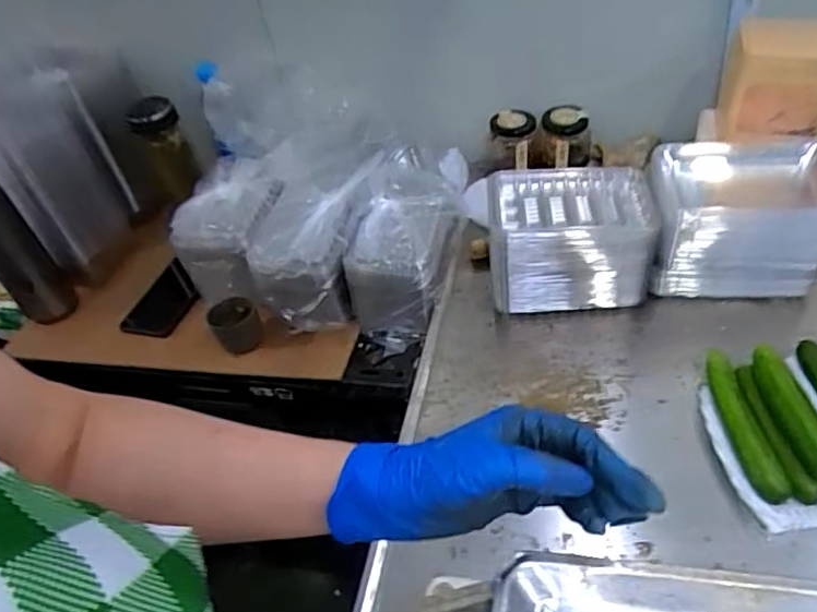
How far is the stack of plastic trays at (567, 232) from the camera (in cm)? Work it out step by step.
Edges: (477, 222), (658, 222)
Actual size ≈ 21.4 cm
Size in pixels = 658 - 477 = 181 px
Focal length ≈ 640 px
Distance from the camera = focal length × actual size / size in pixels = 640 × 21.4 / 181 = 75.7 cm
